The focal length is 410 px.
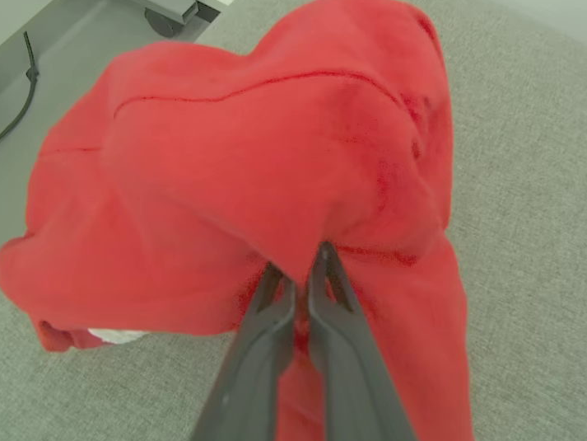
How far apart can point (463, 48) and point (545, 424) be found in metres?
0.222

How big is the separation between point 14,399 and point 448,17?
0.342 m

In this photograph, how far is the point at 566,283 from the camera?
7.80 inches

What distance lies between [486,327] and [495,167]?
0.293ft

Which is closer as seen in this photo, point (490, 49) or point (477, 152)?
point (477, 152)

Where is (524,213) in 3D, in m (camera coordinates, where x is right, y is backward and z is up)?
(0.122, -0.212, 0.004)

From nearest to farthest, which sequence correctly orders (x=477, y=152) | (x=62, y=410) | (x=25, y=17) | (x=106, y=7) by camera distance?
(x=62, y=410) → (x=477, y=152) → (x=25, y=17) → (x=106, y=7)

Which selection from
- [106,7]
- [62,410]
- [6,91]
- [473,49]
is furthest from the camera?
[106,7]

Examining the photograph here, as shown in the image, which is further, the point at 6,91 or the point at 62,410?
the point at 6,91

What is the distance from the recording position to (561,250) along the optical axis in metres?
0.205

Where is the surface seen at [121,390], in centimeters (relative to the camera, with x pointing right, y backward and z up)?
(-8.0, -18.8, -7.9)

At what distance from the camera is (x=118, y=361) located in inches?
7.58

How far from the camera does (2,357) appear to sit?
0.644 ft

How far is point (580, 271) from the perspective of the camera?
20.1cm

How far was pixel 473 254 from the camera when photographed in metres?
0.203

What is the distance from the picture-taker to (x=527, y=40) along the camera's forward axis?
10.61 inches

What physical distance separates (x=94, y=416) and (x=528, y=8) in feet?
1.680

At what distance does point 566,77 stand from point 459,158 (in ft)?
0.350

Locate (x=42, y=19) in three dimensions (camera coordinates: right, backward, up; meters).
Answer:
(-0.437, -0.680, 0.350)

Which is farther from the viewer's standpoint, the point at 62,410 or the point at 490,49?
the point at 490,49

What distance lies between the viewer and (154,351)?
0.193 m

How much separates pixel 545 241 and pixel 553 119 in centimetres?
8.3

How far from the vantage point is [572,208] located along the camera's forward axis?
21.4cm
